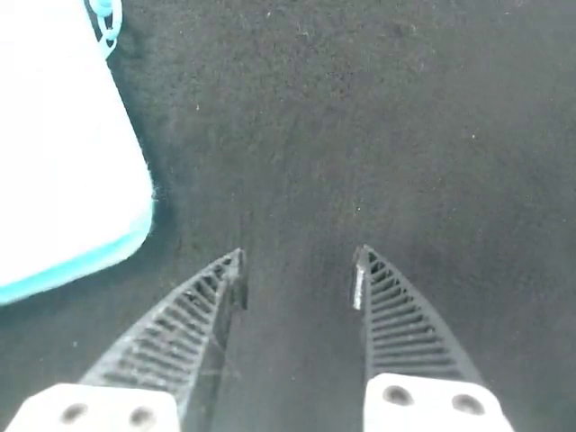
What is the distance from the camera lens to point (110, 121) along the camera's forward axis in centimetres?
19.5

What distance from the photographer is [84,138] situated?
192mm

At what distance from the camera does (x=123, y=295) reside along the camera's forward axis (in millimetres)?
179

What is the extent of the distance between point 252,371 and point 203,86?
0.448 ft

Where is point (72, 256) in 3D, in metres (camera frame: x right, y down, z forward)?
(-0.092, 0.019, 0.180)

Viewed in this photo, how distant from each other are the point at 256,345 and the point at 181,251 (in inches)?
2.10

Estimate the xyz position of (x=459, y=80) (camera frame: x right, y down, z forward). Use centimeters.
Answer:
(9.1, -6.9, 21.1)

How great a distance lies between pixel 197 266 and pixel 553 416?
6.66 inches

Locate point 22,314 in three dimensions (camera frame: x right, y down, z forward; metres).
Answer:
(-0.111, 0.043, 0.174)

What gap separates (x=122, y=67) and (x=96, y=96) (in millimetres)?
21

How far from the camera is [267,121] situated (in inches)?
7.95

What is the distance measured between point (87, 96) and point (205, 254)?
96 mm

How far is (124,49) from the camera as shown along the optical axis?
0.21m

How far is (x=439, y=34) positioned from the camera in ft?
0.71

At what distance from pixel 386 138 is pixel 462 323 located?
93 mm

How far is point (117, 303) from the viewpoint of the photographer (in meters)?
0.18

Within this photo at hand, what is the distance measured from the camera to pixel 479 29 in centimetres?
21.9

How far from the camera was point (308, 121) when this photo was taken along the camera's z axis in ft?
0.67
